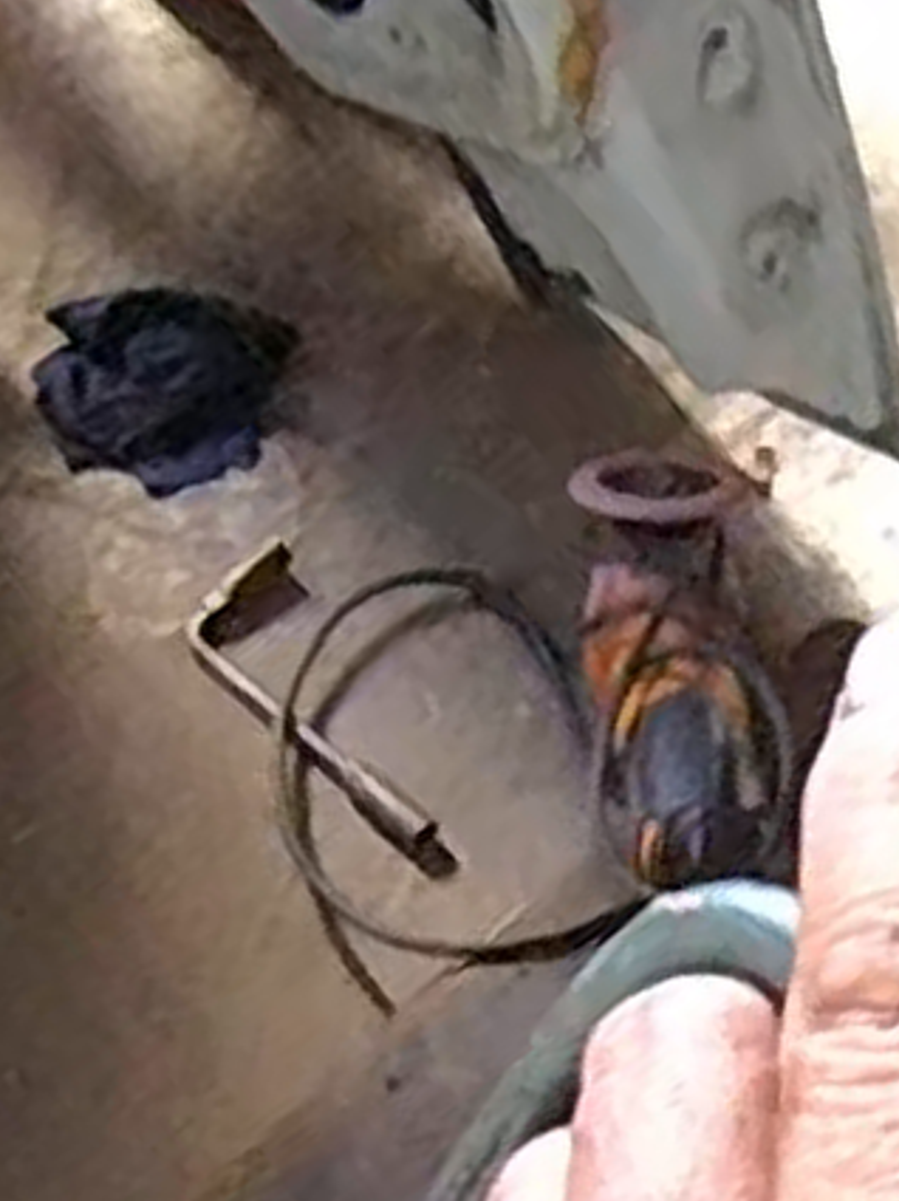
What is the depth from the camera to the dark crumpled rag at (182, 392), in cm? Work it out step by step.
Edges: (31, 373), (289, 373)
Actual span across the view ≈ 13.1 cm
Span in pixels = 289 − 31 = 258 px
Focal length ≈ 2100 px
Distance = focal length × actual span ÷ span in pixels = 2100 × 13.1 ÷ 258 = 106.6 cm
